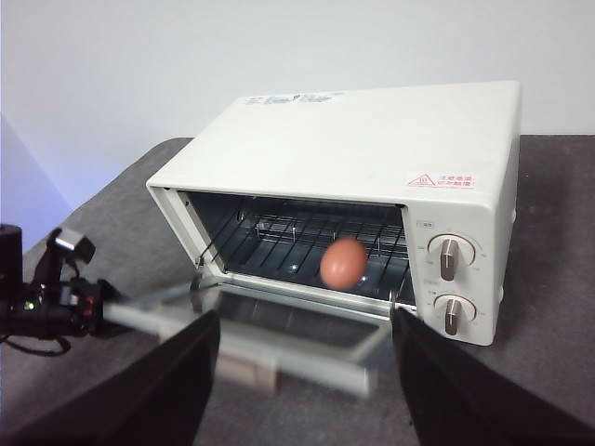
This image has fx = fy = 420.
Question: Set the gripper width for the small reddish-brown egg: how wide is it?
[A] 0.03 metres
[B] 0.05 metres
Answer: [B] 0.05 metres

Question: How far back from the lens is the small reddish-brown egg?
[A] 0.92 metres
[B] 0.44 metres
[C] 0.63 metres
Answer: [B] 0.44 metres

